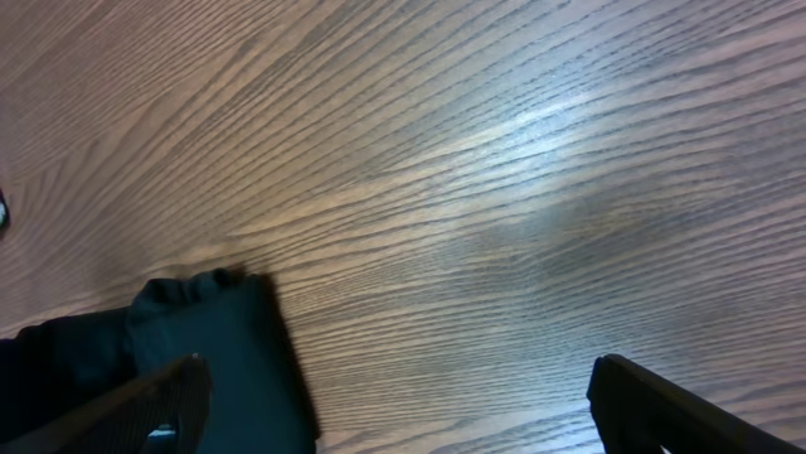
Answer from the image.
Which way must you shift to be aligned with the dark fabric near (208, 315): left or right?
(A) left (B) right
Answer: A
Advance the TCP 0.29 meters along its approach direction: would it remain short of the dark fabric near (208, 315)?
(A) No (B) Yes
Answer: A
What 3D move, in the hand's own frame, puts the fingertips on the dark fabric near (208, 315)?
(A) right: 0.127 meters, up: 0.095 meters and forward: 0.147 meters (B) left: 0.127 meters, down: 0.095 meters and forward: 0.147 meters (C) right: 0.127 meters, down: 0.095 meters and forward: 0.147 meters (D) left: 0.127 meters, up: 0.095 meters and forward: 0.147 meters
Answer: B
